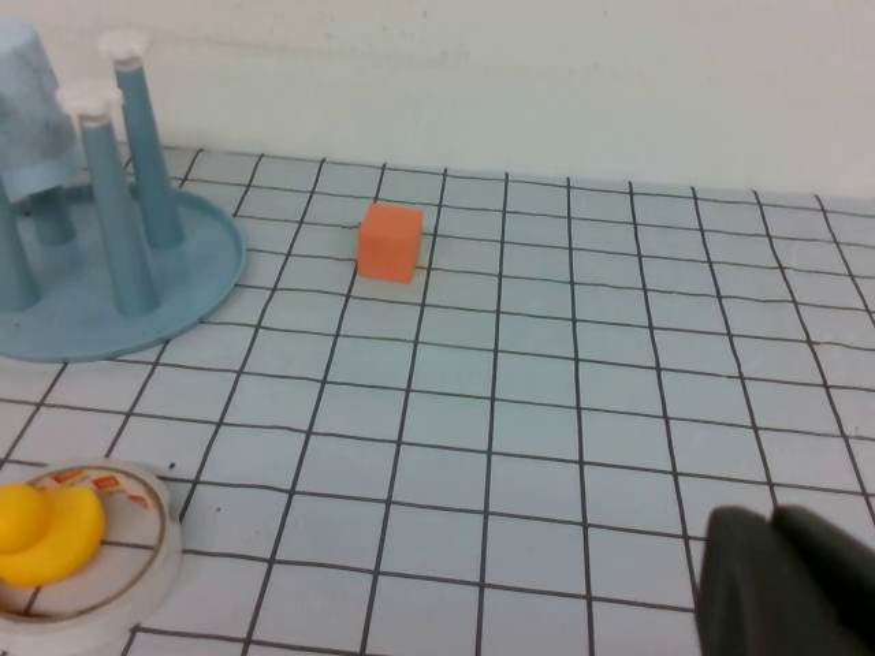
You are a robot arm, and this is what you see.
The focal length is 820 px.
Prompt: Does the orange cube at (390, 233) appear to the left or to the right of the yellow duck in the frame?
Response: Right

Prompt: Can you confirm whether the orange cube at (390, 233) is narrower than 9.3 cm? (Y/N)
Response: Y

Prompt: Toward the orange cube at (390, 233): does the yellow duck go closer to the camera or farther from the camera?
Response: Farther

Prompt: The yellow duck is the goal: which vertical direction on screen gets the orange cube at (390, 233) there?
Response: Down

